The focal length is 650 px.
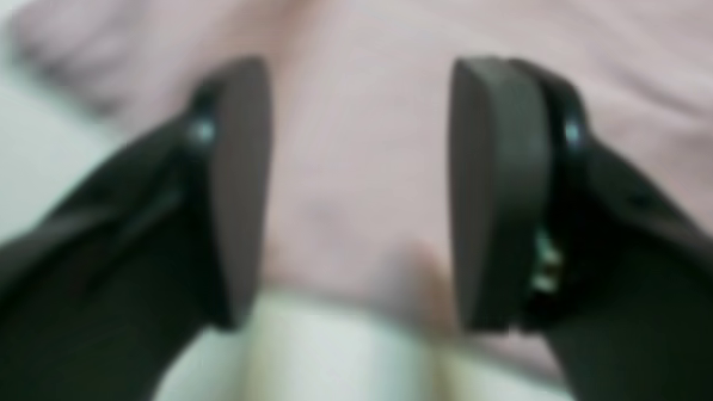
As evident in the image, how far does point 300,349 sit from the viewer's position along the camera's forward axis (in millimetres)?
169

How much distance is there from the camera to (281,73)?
165 mm

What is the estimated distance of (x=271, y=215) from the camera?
0.549ft

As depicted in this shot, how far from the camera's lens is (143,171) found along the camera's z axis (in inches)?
3.43

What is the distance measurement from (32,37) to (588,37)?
143mm

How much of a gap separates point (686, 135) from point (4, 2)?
0.179 m

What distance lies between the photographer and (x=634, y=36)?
0.568 feet

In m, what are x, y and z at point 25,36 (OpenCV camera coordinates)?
(-0.081, -0.041, 0.158)

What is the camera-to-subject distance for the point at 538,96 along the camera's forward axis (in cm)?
9.0

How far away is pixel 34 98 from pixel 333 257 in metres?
0.084

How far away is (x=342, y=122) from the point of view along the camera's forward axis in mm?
166

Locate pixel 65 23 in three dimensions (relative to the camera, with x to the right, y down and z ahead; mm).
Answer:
(-72, -44, 158)

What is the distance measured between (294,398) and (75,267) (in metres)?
0.107

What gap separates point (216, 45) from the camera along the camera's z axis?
0.533 ft

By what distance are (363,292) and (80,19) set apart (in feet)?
0.324

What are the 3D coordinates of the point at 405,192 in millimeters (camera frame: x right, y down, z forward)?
(13, -2, 169)

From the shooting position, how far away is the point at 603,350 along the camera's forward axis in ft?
0.286

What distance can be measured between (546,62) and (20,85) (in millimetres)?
134
